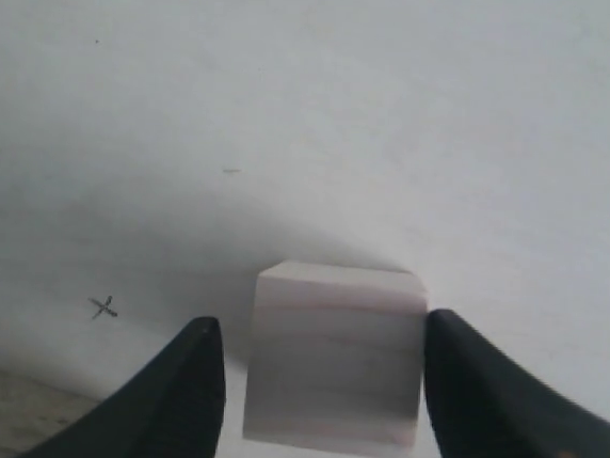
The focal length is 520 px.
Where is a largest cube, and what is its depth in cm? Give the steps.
Location: (334, 370)
Edges: (253, 350), (420, 368)
Span in pixels = sqrt((420 - 253)**2 + (368 - 350)**2) = 168 px
True span ~ 3.9 cm
Depth = focal length * true span / span in pixels = 520 * 3.9 / 168 = 12.1 cm
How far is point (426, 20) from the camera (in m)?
0.161
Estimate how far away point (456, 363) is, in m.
0.104
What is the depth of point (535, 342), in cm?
15.4
